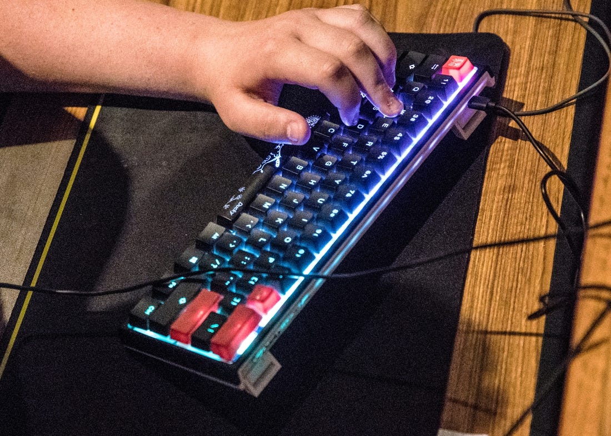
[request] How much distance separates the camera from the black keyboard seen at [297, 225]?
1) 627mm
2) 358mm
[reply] 1
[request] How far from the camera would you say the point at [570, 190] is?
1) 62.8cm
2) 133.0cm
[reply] 1
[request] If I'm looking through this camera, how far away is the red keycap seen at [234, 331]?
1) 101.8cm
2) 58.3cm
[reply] 2
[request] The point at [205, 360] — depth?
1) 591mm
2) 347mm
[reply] 1
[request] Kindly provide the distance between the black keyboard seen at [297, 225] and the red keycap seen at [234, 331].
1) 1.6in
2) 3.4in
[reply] 2
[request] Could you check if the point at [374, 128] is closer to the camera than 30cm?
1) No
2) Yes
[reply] 1
